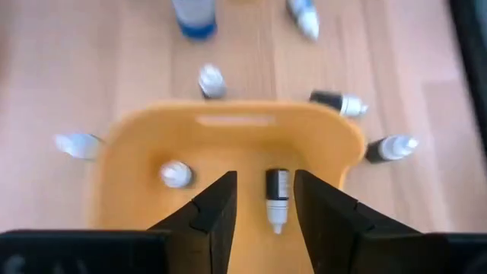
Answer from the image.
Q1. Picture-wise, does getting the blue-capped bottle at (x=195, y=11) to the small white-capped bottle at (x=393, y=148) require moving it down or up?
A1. Down.

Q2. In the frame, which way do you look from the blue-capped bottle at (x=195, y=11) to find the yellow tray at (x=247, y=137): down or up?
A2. Down.

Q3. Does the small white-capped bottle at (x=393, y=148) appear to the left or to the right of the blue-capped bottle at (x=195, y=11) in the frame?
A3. Right.

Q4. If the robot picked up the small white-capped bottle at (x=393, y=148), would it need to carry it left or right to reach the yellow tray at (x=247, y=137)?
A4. Left.

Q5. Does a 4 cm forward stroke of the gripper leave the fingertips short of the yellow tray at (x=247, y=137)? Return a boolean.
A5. True

